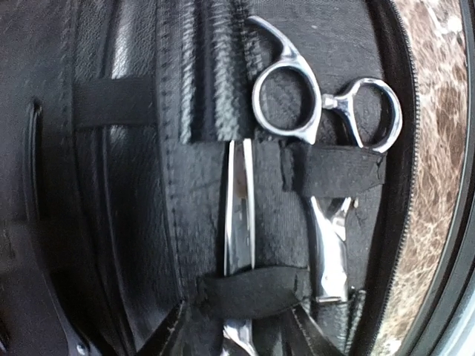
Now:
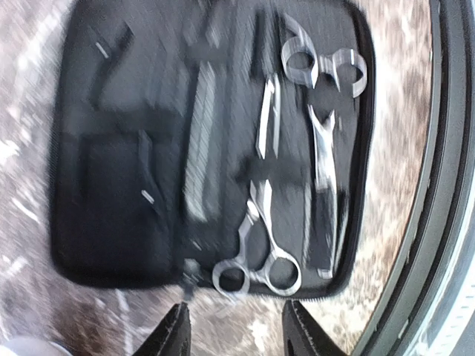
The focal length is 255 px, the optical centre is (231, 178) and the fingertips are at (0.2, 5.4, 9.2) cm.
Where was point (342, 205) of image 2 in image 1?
[354, 307]
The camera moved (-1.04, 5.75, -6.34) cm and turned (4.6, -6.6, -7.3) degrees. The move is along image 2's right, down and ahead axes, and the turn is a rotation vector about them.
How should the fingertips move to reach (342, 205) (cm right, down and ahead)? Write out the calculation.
In image 1: (354, 307)
Lens distortion: too large to triangulate
Estimated depth ≈ 14.6 cm
Right of the camera ≈ 6.8 cm
Down from the camera ≈ 1.7 cm
From the fingertips = (right, down, depth) - fingertips = (6.8, 1.7, 14.6) - (0.2, 5.4, 9.2) = (6.6, -3.7, 5.4) cm
Between the fingers? no
